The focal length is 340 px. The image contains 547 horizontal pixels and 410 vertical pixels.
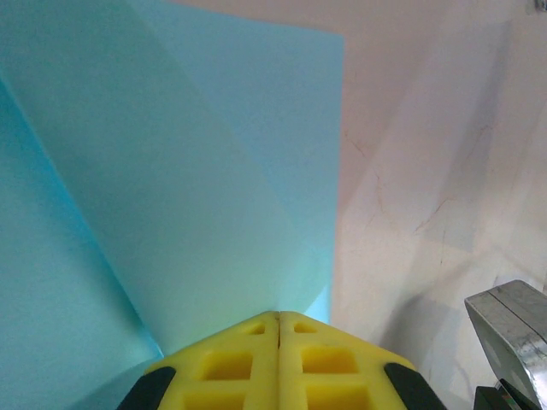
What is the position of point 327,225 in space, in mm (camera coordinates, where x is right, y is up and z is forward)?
(17, -6, 104)

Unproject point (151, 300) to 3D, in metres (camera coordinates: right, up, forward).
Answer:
(-0.025, -0.019, 0.068)

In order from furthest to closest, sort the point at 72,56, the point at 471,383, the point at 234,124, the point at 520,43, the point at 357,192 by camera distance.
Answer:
the point at 471,383, the point at 520,43, the point at 357,192, the point at 234,124, the point at 72,56

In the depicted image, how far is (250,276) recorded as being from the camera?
0.280ft

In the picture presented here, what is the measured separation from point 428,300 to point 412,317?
1.9cm

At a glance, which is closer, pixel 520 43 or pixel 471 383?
pixel 520 43

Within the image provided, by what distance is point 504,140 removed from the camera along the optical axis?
22.3 centimetres

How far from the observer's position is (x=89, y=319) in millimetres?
60

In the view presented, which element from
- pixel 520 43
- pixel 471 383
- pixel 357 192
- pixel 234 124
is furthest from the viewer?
pixel 471 383

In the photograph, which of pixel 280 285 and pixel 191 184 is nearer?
pixel 191 184

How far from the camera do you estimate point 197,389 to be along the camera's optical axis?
0.191 ft

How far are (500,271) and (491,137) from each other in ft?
0.462

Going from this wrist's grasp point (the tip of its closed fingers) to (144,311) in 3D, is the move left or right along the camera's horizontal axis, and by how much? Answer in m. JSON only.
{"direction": "left", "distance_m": 0.028}

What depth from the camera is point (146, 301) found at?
0.067m

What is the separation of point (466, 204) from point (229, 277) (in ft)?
0.541

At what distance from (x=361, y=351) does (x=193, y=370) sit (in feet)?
0.110

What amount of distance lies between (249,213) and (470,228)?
177 millimetres

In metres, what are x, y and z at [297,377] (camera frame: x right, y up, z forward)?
(0.004, -0.031, 0.060)

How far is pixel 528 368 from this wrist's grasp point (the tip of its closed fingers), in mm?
79

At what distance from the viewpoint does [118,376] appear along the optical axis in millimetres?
66

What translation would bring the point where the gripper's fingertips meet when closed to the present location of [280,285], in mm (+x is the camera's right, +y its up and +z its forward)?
(0, 12, 0)

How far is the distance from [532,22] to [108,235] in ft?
0.929

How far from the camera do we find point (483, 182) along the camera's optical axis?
0.674 feet

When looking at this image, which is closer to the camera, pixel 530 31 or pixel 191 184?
pixel 191 184

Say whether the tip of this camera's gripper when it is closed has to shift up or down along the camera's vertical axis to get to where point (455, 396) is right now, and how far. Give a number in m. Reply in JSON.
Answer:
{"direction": "down", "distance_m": 0.115}

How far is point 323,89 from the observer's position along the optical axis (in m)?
0.092

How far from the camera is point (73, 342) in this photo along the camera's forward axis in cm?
5.9
